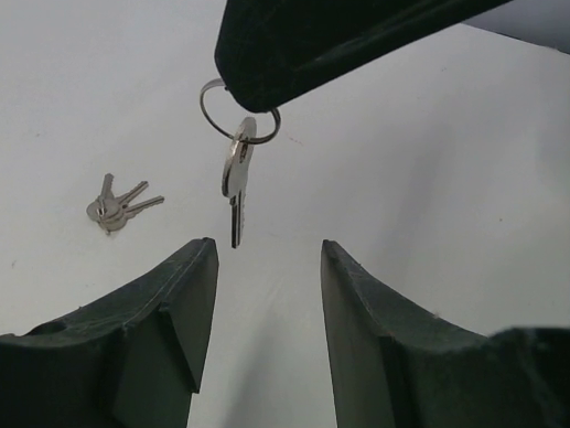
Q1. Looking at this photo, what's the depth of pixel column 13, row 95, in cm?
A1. 34.4

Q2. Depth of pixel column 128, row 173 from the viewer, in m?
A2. 0.299

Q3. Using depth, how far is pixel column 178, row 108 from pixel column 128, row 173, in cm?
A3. 8.1

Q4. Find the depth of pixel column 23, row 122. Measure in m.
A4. 0.323

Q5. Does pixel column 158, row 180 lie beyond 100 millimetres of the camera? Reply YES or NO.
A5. YES.

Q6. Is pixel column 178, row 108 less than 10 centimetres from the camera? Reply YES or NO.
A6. NO.

